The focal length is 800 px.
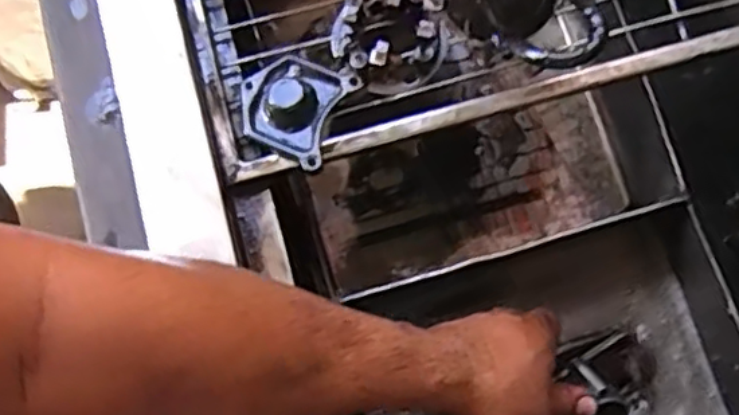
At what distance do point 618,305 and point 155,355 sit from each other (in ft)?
1.320

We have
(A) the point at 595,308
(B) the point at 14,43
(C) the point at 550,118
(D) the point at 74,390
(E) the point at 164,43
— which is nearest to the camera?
(D) the point at 74,390

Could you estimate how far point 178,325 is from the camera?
34.4 cm

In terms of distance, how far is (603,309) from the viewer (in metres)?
0.625

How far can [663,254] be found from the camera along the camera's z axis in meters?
0.613

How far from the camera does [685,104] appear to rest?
27.21 inches

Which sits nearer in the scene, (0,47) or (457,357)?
(457,357)

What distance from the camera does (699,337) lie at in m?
0.610

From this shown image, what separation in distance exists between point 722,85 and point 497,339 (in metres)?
0.347

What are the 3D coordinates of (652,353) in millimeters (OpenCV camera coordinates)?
(219, 113, 619)

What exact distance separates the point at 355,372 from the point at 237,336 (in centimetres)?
7.7

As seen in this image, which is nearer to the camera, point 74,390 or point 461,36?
point 74,390

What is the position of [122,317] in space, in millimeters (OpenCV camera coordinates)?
(-102, 45, 330)

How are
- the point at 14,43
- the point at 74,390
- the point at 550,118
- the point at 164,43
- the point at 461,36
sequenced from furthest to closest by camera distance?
the point at 14,43
the point at 164,43
the point at 550,118
the point at 461,36
the point at 74,390

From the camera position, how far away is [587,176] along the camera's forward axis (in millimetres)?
677

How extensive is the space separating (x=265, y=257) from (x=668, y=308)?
0.324 metres

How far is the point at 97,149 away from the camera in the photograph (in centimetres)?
48.5

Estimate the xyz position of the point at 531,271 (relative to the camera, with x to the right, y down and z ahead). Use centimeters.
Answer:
(12.6, 5.0, 62.2)

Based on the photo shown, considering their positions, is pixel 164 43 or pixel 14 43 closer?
pixel 164 43

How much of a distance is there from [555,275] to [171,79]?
515 mm

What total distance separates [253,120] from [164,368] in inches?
7.88

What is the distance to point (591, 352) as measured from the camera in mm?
579

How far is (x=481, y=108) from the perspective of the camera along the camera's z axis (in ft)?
1.635
